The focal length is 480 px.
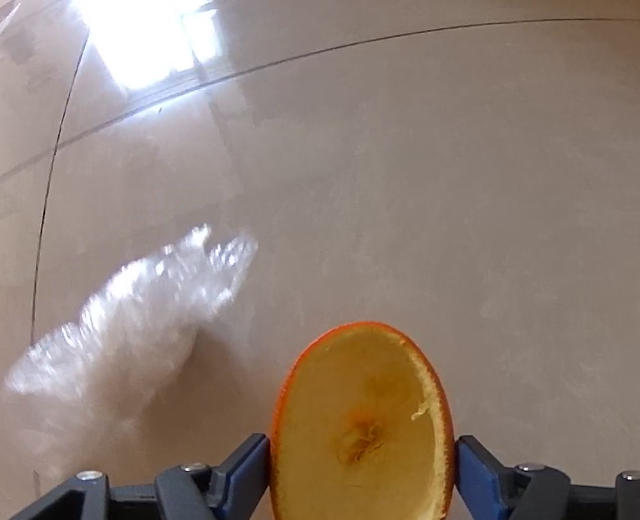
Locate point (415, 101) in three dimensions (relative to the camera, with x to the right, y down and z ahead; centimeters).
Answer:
(6.5, -11.5, 32.1)

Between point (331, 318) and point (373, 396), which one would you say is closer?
point (373, 396)

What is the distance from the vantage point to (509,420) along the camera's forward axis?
0.20m

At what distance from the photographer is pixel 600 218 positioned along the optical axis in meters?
0.25

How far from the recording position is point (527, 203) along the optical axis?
0.867ft

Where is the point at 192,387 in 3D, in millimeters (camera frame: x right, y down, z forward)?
(-66, 64, 231)

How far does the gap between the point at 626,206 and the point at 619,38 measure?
22.4 cm

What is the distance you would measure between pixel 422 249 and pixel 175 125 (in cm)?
21.6

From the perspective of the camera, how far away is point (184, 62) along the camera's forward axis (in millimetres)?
398

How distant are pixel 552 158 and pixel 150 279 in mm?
251

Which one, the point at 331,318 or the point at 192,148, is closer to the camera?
the point at 331,318

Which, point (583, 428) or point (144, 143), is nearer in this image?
point (583, 428)

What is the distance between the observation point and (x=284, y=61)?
0.37 m

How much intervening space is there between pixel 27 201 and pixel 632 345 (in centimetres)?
44.1

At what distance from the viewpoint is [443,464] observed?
119 millimetres

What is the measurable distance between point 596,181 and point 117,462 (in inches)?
12.93

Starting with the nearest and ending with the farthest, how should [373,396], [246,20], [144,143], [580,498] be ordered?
[580,498] < [373,396] < [144,143] < [246,20]

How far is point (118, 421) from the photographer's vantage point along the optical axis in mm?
219

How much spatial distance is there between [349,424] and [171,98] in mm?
329

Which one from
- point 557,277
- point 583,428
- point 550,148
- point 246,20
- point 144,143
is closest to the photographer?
point 583,428

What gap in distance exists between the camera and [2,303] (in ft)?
0.95

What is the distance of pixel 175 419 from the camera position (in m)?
0.22

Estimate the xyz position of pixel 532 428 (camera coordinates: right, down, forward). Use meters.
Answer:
(0.100, 0.078, 0.197)
